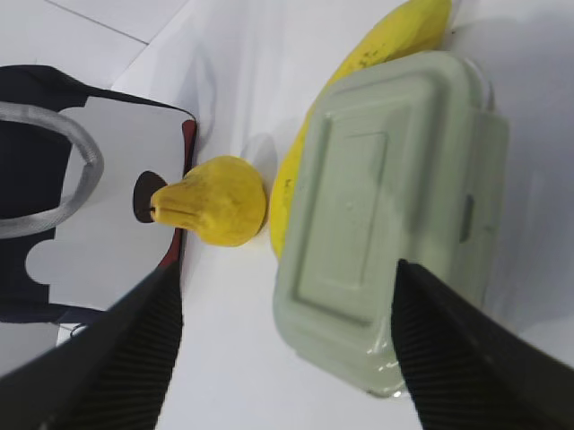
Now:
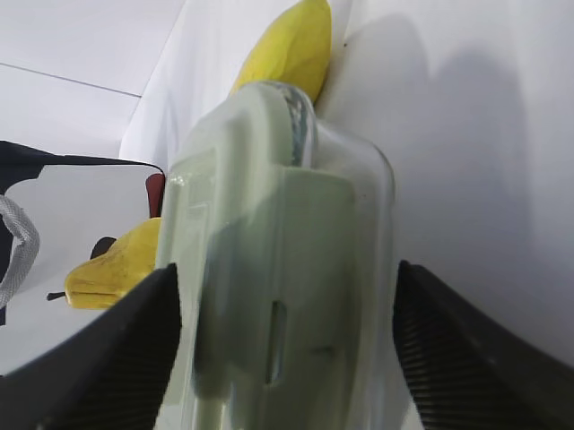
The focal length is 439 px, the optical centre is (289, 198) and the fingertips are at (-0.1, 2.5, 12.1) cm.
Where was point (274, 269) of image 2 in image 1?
[469, 175]
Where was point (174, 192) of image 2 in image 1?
[326, 127]
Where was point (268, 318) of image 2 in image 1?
[463, 205]
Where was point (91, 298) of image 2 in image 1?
[176, 215]
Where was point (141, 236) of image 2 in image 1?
[220, 167]
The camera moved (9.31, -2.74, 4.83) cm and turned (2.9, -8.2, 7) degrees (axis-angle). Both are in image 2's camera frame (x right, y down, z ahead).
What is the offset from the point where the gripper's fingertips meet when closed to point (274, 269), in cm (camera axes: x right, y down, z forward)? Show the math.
Match in image 1: (469, 175)
Lens distortion: small
Corrected for the turn = (469, 175) rotated by (-2.9, 8.2, -7) degrees = (544, 169)
Shift in x = 544 − 274 = 270 px
Pixels from centre = 544 − 289 = 255 px
Depth = (focal length × move right − pixels from centre × move ahead) ÷ shift = (439 × 9.31 − 255 × 4.83) ÷ 270 = (4087.09 − 1231.65) ÷ 270 = 2855.44 ÷ 270 = 10.6 cm
Right of the camera = (x − centre x) × depth ÷ focal length = (274 − 289) × 10.6 ÷ 439 = -0.4 cm
Down from the camera = (y − centre y) × depth ÷ focal length = (269 − 198) × 10.6 ÷ 439 = 1.7 cm
From the fingertips = (right, down, depth) − fingertips = (-0.4, 1.7, 10.6) − (-0.1, 2.5, 12.1) = (-0.3, -0.8, -1.5) cm
Would closing now pinch that exact spot? maybe
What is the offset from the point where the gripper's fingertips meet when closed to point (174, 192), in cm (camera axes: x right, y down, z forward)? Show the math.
Match in image 1: (326, 127)
Lens distortion: small
Corrected for the turn = (326, 127) rotated by (-2.9, 8.2, -7) degrees = (382, 140)
Shift in x = 382 − 174 = 208 px
Pixels from centre = 382 − 289 = 93 px
Depth = (focal length × move right − pixels from centre × move ahead) ÷ shift = (439 × 9.31 − 93 × 4.83) ÷ 208 = (4087.09 − 449.19) ÷ 208 = 3637.9 ÷ 208 = 17.5 cm
Right of the camera = (x − centre x) × depth ÷ focal length = (174 − 289) × 17.5 ÷ 439 = -4.6 cm
Down from the camera = (y − centre y) × depth ÷ focal length = (192 − 198) × 17.5 ÷ 439 = -0.2 cm
From the fingertips = (right, down, depth) − fingertips = (-4.6, -0.2, 17.5) − (-0.1, 2.5, 12.1) = (-4.5, -2.7, 5.4) cm
Would closing now pinch that exact spot? no
